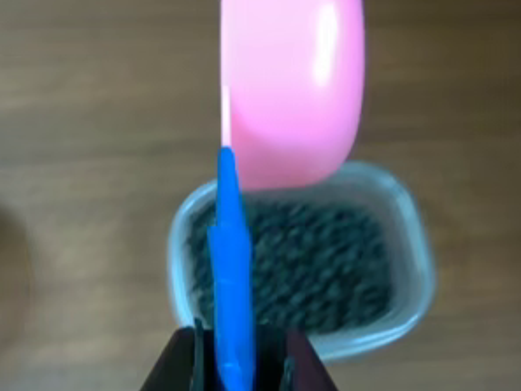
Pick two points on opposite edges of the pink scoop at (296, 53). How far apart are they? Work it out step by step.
Real size ≈ 3.3 cm
Endpoints: (221, 53), (363, 53)
Size in pixels = 363 − 221 = 142 px
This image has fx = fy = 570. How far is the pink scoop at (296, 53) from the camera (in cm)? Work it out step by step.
Distance = focal length × real size / size in pixels = 570 × 3.3 / 142 = 13.2 cm
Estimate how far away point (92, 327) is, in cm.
40.0
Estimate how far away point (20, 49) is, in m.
0.49
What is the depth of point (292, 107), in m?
0.13
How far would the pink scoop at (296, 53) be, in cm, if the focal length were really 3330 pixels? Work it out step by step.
Distance = focal length × real size / size in pixels = 3330 × 3.3 / 142 = 77.4 cm
